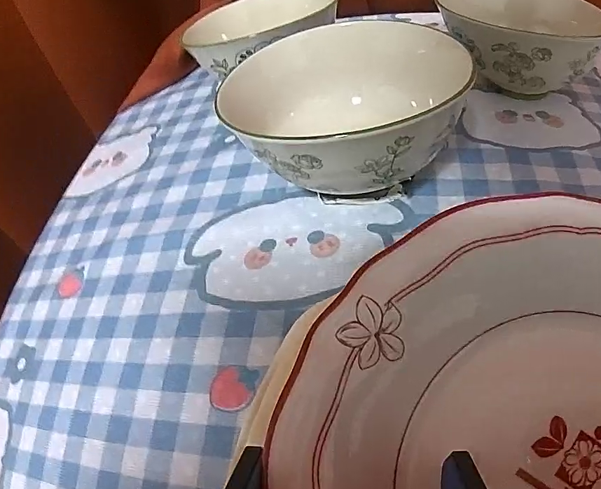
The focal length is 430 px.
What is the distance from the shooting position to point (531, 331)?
12.4 centimetres

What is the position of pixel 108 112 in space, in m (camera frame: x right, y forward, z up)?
(-0.237, 0.484, 0.174)

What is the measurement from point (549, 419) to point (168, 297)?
19.5 cm

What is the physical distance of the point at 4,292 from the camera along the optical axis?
768 millimetres

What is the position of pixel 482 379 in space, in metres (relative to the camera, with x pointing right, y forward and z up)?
(0.057, 0.122, -0.041)

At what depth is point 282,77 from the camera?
242 millimetres

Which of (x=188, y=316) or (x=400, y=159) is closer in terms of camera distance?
(x=400, y=159)

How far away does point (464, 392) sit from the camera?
0.397 ft

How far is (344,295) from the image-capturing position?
12.1cm

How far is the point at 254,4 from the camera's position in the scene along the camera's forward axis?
0.349 m

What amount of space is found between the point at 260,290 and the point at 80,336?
0.118 meters

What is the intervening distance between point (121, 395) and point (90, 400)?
0.074 feet

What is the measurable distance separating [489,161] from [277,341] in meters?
0.161

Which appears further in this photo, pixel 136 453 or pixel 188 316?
pixel 188 316

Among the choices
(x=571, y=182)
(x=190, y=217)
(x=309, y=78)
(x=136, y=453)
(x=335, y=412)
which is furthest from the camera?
(x=190, y=217)

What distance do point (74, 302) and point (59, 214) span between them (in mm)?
115

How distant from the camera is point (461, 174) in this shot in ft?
0.773

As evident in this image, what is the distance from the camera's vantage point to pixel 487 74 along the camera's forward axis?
26.1 centimetres

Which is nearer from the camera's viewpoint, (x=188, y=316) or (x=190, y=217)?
(x=188, y=316)

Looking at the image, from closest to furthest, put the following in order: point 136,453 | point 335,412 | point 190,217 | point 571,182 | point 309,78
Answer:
point 335,412
point 136,453
point 571,182
point 309,78
point 190,217

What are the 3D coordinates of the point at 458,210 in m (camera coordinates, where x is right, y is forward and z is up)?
(0.048, 0.127, 0.012)

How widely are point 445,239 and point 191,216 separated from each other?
7.19 inches

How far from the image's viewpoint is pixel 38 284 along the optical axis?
280 mm
